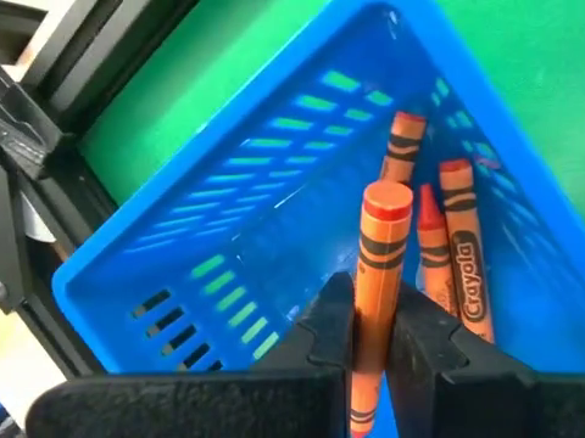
Operator: Depth check: is the spot at pixel (577, 95) in front of the red crayon @ (379, 248) from the camera's point of view?
Robot: no
Operator: How do the spot at pixel (9, 363) and the spot at pixel (222, 192) compare, which is closer to the camera?
Robot: the spot at pixel (222, 192)
Operator: Estimate how far the spot at pixel (201, 287) lies from the red crayon @ (379, 248) in the physical scene.
Robot: about 3.3 in
